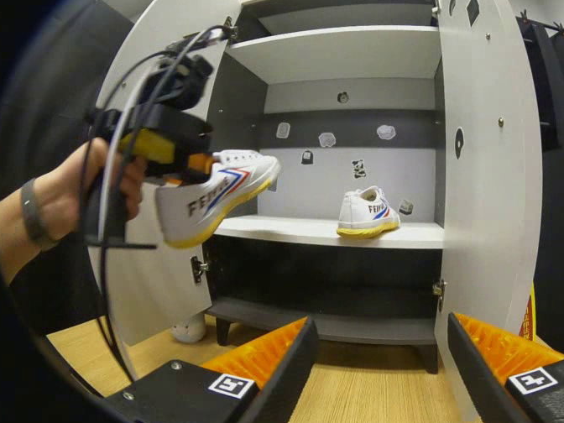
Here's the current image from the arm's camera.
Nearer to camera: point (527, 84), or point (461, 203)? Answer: point (527, 84)
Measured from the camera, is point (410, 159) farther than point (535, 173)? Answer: yep
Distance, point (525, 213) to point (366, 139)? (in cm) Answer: 57.8 cm
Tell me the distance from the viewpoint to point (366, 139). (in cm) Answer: 64.7 cm
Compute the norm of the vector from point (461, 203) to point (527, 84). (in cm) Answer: 20.3 cm
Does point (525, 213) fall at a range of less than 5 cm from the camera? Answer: nope
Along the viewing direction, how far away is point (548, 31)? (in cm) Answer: 43.4 cm
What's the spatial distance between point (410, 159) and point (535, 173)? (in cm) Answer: 54.1 cm
